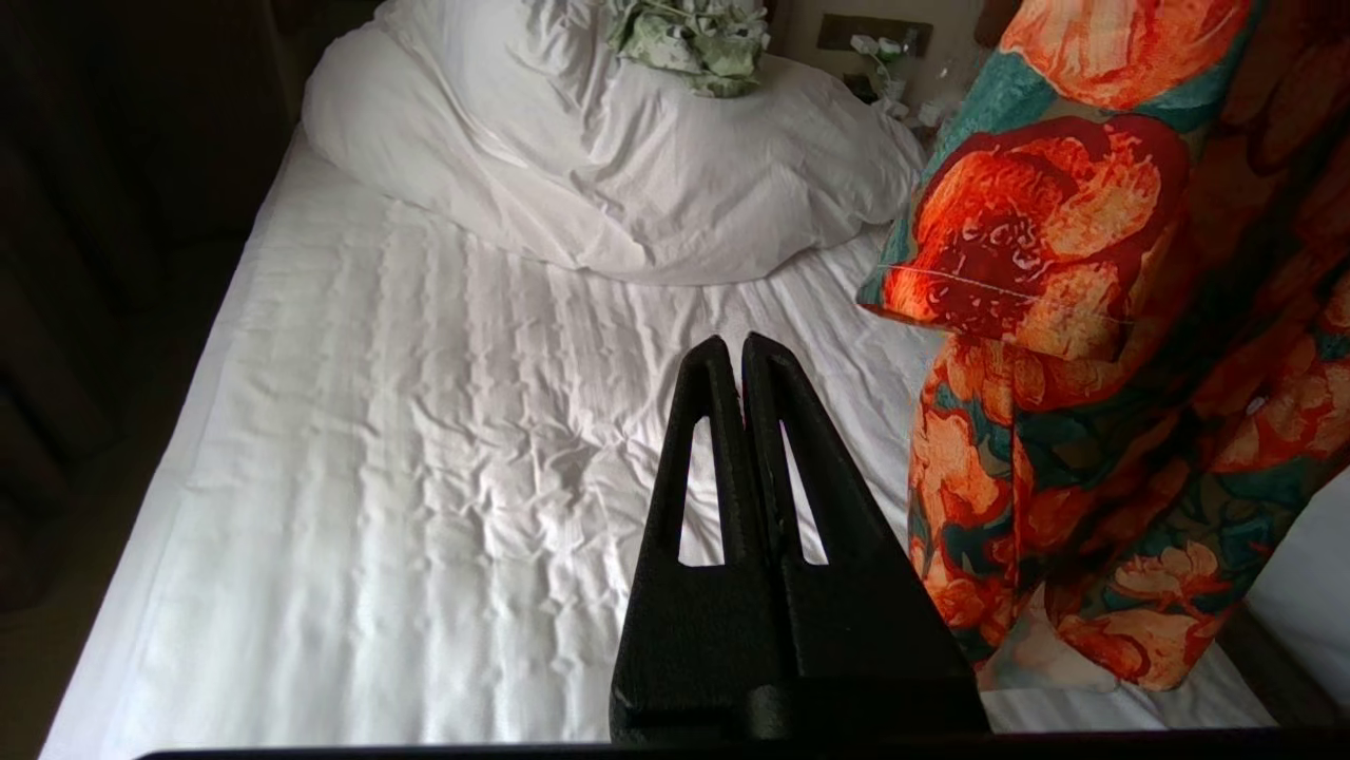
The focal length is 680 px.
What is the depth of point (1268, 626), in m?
1.181
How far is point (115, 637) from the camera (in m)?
0.619
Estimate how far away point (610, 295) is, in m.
1.090
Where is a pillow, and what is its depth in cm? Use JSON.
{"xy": [644, 183], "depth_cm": 105.0}
